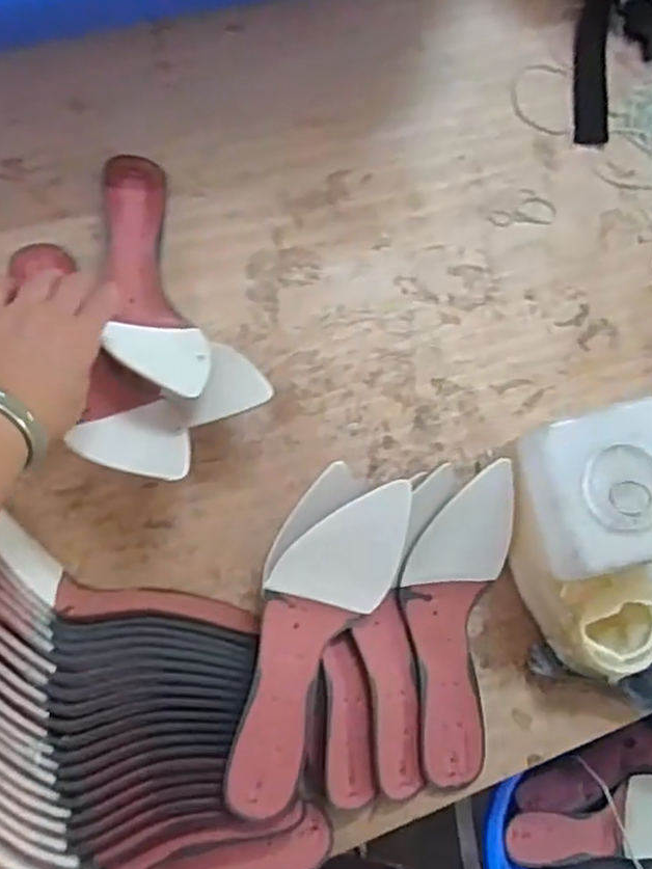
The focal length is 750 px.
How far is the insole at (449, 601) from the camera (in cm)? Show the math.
Edges: (489, 463), (447, 794)
Physical span ≈ 26.2 cm
Apparent span = √((489 − 447)² + (794 − 463)²) = 334 px
Distance = focal length × physical span / apparent span = 750 × 26.2 / 334 = 58.8 cm
